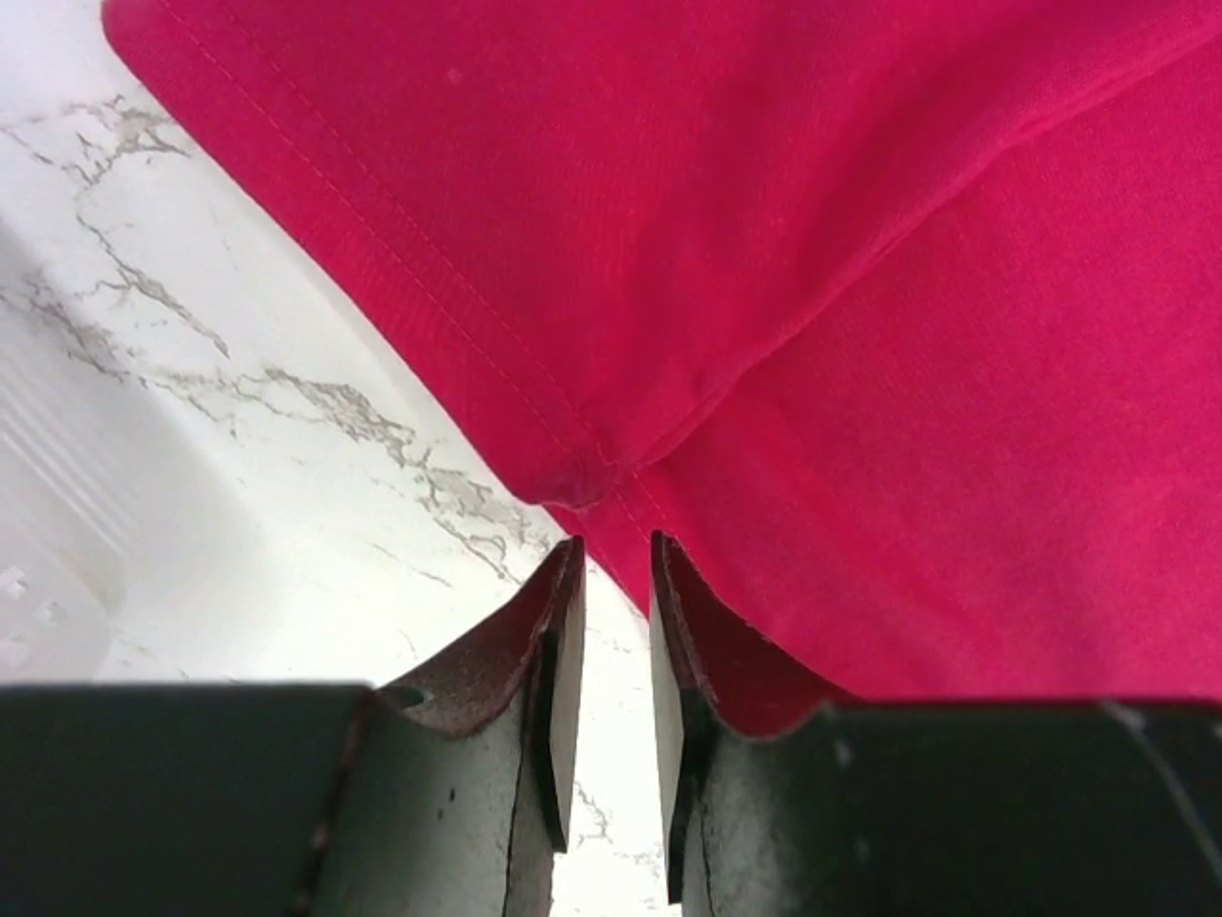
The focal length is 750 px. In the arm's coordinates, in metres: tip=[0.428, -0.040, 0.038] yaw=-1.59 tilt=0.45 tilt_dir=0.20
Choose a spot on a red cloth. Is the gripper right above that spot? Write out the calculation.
Red cloth: at (825, 291)
Going straight down, the gripper lands at: (625, 500)
Gap right in the image ~ 0.039 m
Gap up in the image ~ 0.049 m
Image right, in the arm's axes = (cos(yaw), sin(yaw)) = (cos(-1.59), sin(-1.59)) = (-0.019, -1.000)
Image up, in the arm's axes = (-sin(yaw), cos(yaw)) = (1.000, -0.019)
Move = gap right * image right + gap up * image up = 0.039 * (-0.019, -1.000) + 0.049 * (1.000, -0.019) = (0.048, -0.040) m
New position = tip + move = (0.428, -0.040) + (0.048, -0.040) = (0.476, -0.080) m
Distance to move = sqrt(0.048**2 + (-0.040)**2) = 0.062 m
Lined up (within 0.02 m)? 0.062 >= 0.02, so no
